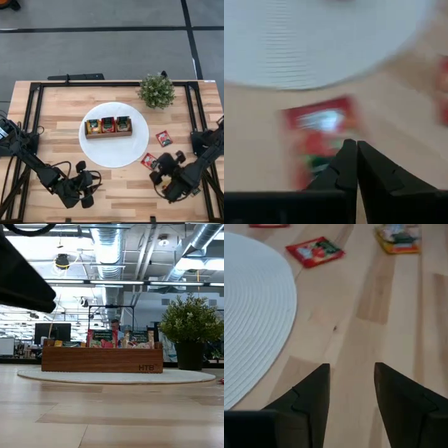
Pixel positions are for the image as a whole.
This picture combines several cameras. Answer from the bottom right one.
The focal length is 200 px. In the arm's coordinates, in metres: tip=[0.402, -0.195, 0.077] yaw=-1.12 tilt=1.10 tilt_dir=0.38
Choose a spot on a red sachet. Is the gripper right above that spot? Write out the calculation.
Red sachet: pixel (315, 251)
Going straight down, the gripper lands at: (335, 426)
Offset right in the picture ≈ -0.036 m
Offset up in the picture ≈ 0.268 m
Picture right, in the arm's axes = (cos(yaw), sin(yaw)) = (cos(-1.12), sin(-1.12)) = (0.436, -0.900)
Picture up, in the arm's axes = (-sin(yaw), cos(yaw)) = (0.900, 0.436)
Move = offset right × picture right + offset up × picture up = -0.036 × (0.436, -0.900) + 0.268 × (0.900, 0.436) = (0.226, 0.149) m
New position = tip + move = (0.402, -0.195) + (0.226, 0.149) = (0.628, -0.046) m
Distance to move = √(0.226² + 0.149²) = 0.271 m
Lined up (within 0.02 m)? 0.271 ≥ 0.02, so no
